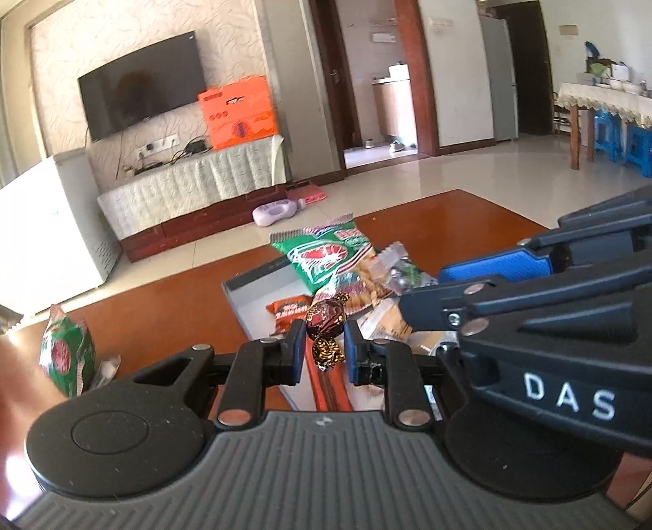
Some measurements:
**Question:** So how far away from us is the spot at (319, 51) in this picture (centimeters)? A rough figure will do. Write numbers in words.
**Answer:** One hundred ninety centimetres

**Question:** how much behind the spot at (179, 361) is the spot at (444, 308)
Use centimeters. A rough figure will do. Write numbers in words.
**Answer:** Two centimetres

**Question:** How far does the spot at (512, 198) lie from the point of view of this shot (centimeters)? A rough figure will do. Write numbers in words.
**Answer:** One hundred fifty-eight centimetres

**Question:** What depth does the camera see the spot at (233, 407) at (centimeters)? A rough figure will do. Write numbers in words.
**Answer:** Six centimetres

